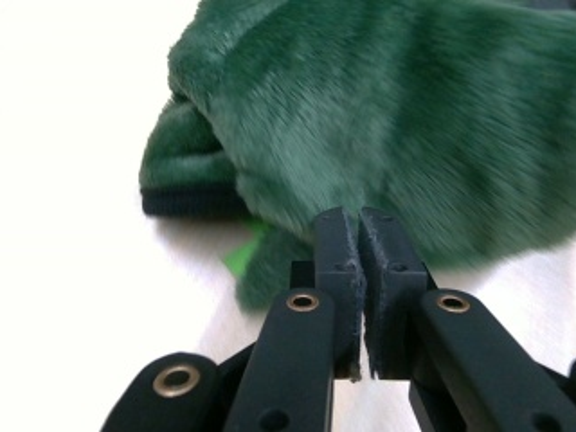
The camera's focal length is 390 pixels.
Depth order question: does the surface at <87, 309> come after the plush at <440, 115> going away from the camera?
yes
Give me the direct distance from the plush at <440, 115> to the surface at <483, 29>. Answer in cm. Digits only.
2.6
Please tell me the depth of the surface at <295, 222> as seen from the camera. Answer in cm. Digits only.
10.0
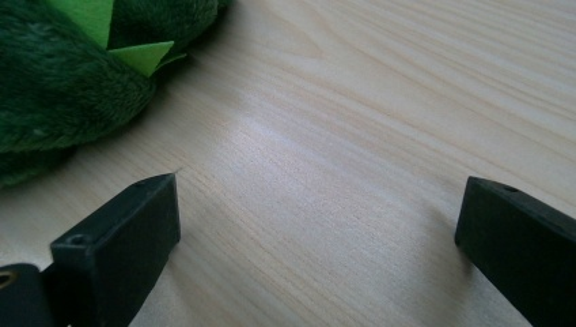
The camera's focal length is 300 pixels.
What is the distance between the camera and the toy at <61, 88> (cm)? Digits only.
8.7
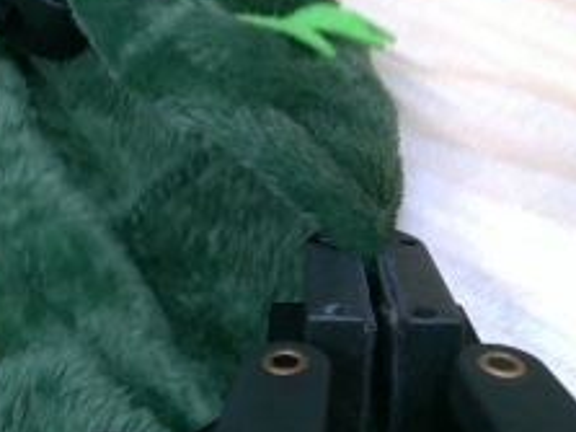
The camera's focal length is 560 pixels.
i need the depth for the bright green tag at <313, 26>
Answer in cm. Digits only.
10.3
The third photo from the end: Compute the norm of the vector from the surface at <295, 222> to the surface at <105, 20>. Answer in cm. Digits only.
16.0
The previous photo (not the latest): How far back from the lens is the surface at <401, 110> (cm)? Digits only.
12.2
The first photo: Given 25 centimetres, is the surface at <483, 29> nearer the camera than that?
yes
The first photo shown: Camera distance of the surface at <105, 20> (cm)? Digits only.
19.3
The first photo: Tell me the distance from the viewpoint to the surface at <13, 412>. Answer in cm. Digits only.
12.3
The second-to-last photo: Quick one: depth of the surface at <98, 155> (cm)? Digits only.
11.3
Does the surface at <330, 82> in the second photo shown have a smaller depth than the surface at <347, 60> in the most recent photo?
no
